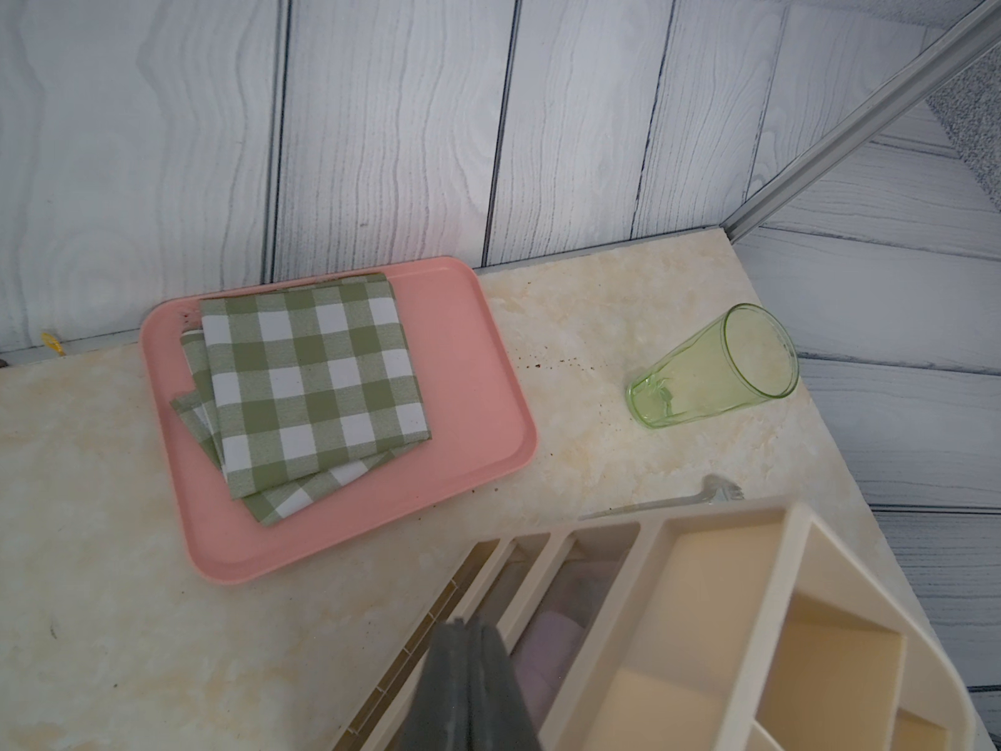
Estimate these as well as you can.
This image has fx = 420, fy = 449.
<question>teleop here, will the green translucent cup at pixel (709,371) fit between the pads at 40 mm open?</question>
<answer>no</answer>
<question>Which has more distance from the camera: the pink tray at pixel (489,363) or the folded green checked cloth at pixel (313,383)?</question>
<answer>the pink tray</answer>
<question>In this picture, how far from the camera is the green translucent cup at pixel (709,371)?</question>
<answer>364 mm</answer>
